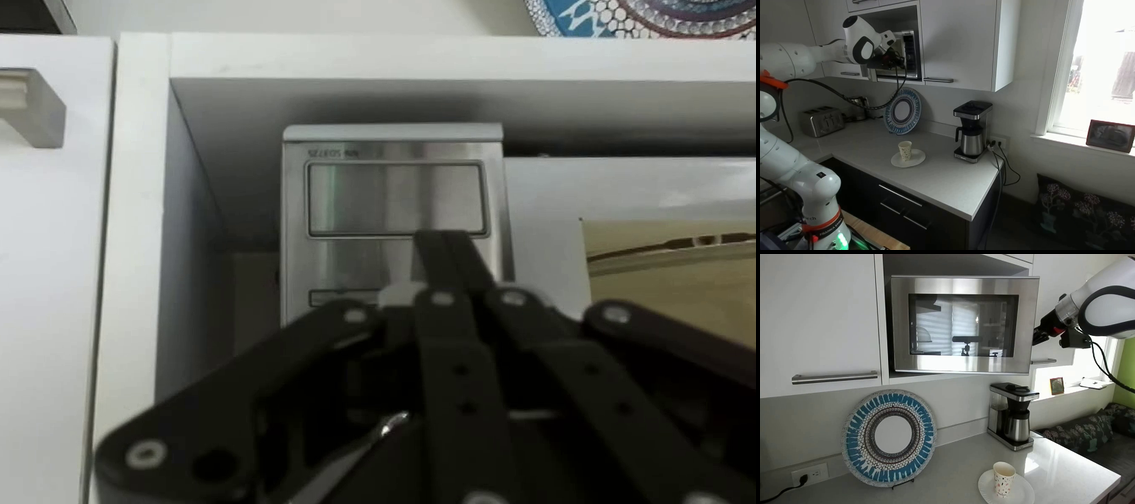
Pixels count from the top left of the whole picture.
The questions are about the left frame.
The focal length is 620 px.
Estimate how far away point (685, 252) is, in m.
0.33
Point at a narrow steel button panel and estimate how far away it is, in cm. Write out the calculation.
Position in the image: (392, 199)
Edge pixels: (282, 224), (501, 222)
Size in the image = √((501 - 282)² + (224 - 222)²) = 219 px
Real size ≈ 8.2 cm
Depth = focal length × real size / size in the image = 620 × 8.2 / 219 = 23.2 cm
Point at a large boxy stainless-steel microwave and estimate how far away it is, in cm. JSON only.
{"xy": [545, 208], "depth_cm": 27.2}
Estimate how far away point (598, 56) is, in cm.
24.6
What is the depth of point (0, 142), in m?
0.22
